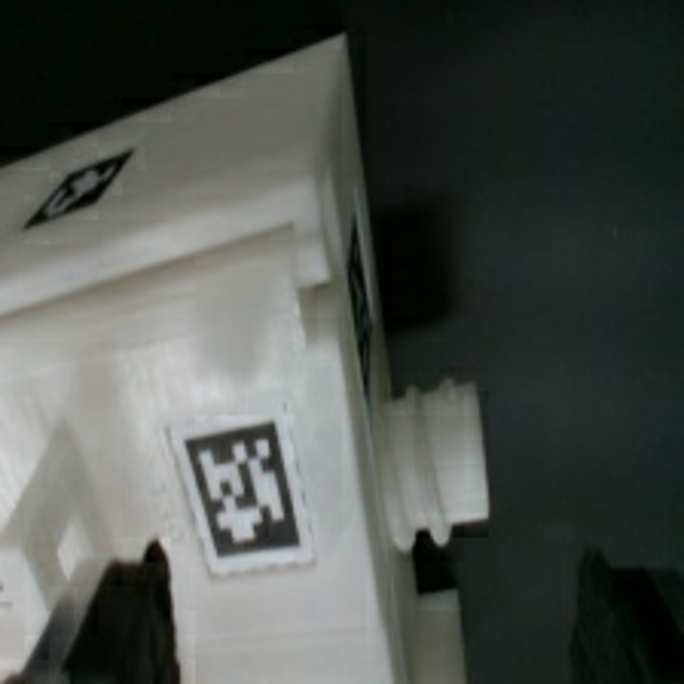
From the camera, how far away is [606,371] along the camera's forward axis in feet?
0.495

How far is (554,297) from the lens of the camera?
0.476ft

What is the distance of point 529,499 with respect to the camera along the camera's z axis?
6.64 inches

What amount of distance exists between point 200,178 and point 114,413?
0.033 m

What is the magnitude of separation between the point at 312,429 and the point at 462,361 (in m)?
0.074

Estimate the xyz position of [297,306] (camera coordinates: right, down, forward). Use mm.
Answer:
(-9, -3, 87)

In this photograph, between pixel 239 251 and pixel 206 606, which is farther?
pixel 206 606

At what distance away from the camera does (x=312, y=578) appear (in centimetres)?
10.8

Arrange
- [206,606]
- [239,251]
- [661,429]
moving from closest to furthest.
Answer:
[239,251], [206,606], [661,429]

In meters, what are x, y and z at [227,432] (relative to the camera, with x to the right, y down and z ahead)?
(-0.024, 0.011, 0.097)

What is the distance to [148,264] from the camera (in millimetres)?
87

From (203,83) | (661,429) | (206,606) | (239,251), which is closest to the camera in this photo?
(239,251)

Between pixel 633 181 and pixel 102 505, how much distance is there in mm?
142

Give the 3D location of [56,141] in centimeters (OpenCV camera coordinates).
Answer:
(-8.6, -3.2, 14.3)

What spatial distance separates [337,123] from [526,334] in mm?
76

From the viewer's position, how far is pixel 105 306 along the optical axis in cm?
9.2

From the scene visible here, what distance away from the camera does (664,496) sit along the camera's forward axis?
0.163 metres

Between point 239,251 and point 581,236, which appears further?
point 581,236

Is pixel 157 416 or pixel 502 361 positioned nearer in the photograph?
pixel 157 416

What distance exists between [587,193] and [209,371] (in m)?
0.106

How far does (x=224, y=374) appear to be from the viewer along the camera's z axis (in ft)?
0.305

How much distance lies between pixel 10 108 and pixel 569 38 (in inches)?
6.12

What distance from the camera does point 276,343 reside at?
0.294 feet
